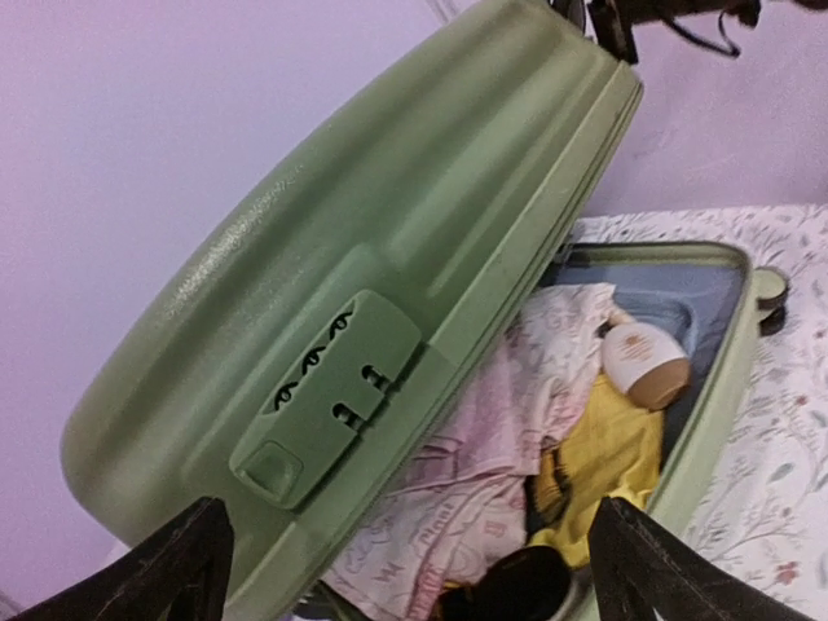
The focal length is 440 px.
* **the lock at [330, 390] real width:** 0.03m
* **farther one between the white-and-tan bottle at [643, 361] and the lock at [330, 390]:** The white-and-tan bottle
